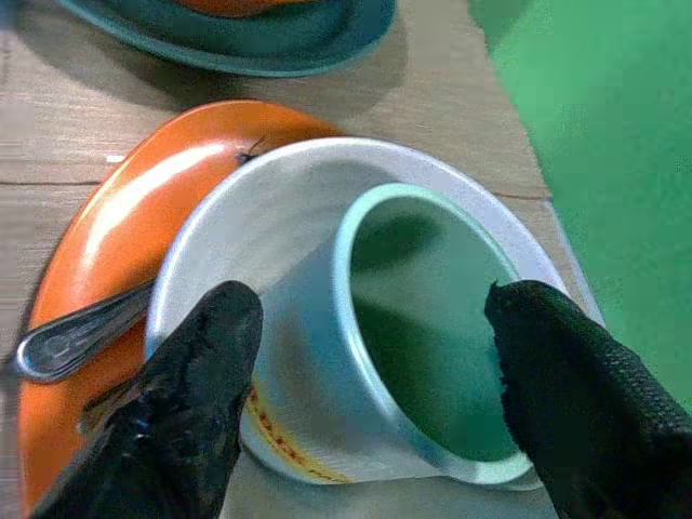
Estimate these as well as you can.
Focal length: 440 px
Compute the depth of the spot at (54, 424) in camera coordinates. 5 inches
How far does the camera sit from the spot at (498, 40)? 14 inches
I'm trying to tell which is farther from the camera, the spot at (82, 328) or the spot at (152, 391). The spot at (82, 328)
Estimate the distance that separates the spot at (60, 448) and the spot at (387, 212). 5 inches
